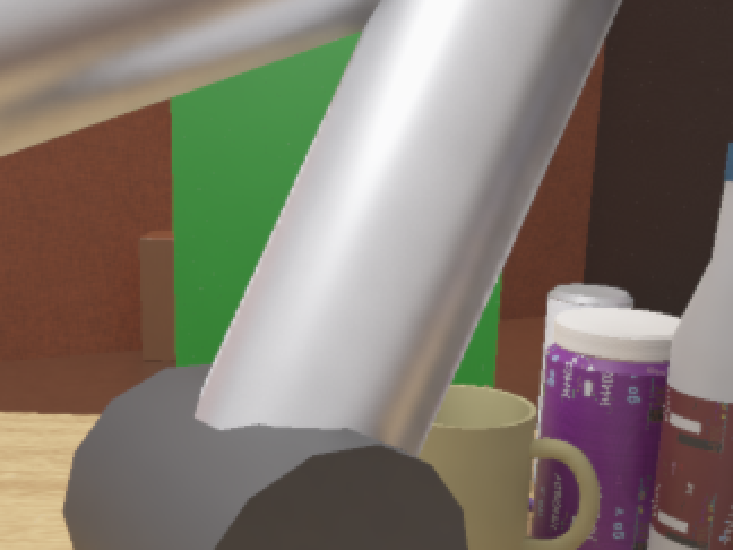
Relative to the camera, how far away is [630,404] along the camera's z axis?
1.682 ft

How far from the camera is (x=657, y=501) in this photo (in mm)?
497

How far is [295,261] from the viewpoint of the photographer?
295 millimetres

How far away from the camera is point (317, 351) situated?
0.936ft

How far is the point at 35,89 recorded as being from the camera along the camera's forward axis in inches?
12.00

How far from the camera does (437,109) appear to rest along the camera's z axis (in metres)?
0.29

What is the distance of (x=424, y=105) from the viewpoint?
29.3 cm

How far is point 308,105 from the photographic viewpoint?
2.04 meters
